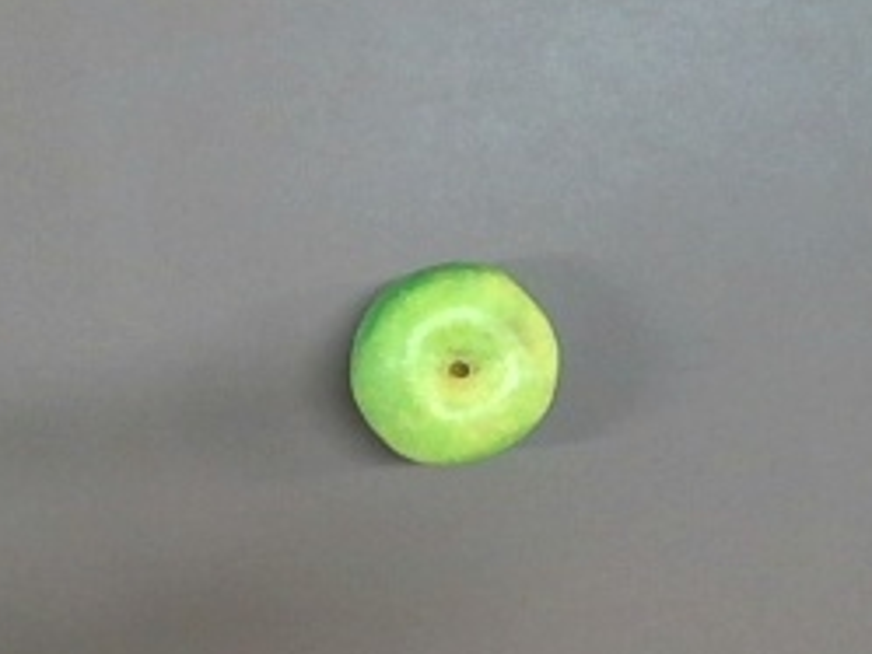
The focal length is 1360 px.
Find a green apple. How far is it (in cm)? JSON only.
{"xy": [457, 351], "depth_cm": 51.8}
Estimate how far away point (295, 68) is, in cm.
55.5
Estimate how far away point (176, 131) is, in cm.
56.2
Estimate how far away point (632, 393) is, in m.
0.575
